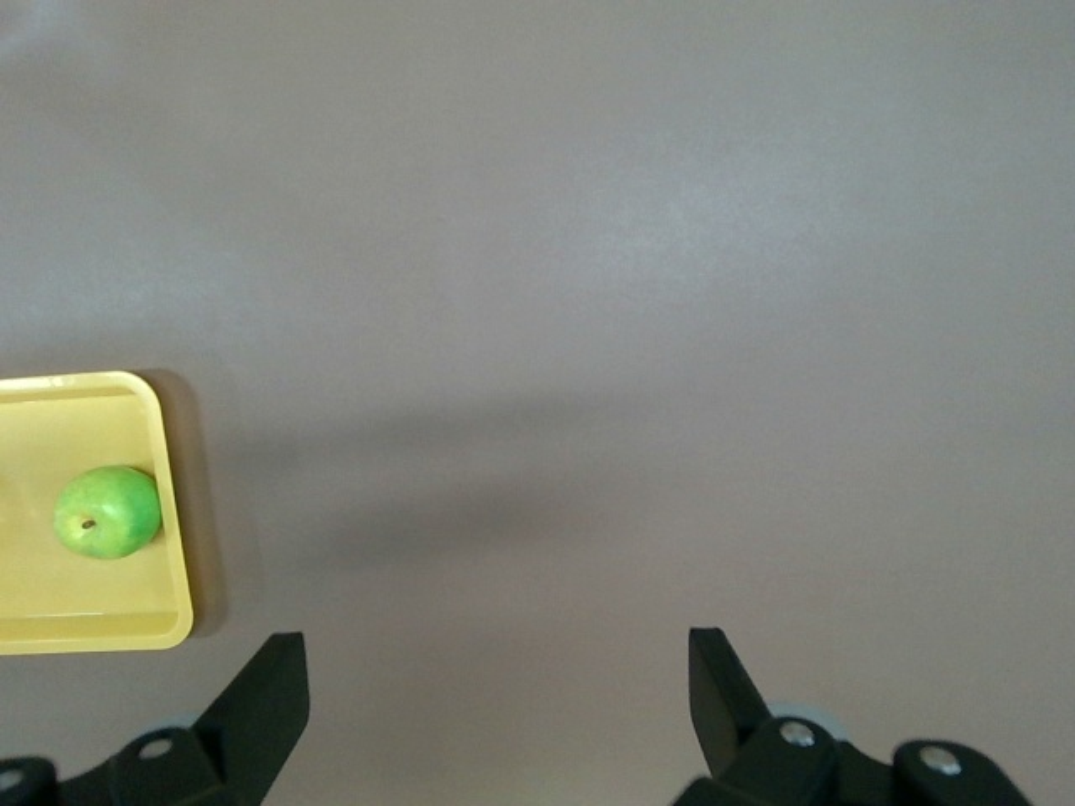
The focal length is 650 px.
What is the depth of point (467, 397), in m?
0.574
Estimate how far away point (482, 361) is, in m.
0.569
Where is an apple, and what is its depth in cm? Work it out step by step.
Position in the image: (110, 512)
Endpoints: (98, 469), (115, 558)
Size in the image = √((115 - 98)² + (558 - 469)²) = 91 px
True size ≈ 7.9 cm
Depth = focal length × true size / size in the image = 650 × 7.9 / 91 = 56.4 cm
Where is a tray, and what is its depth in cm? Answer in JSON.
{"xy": [69, 403], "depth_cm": 59.5}
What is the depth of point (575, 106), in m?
0.529
